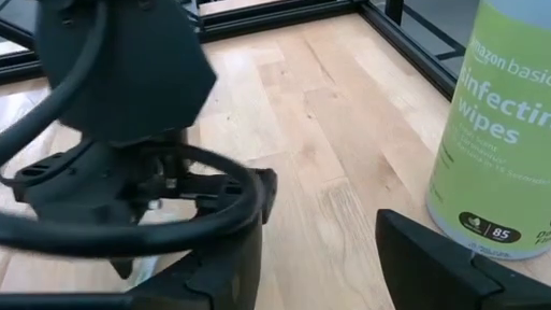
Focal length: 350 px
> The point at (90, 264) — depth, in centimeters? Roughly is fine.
31 cm.
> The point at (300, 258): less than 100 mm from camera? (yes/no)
No.
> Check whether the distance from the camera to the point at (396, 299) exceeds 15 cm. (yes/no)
No.
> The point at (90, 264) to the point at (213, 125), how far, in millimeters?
201 mm.
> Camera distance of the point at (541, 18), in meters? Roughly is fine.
0.15 m.
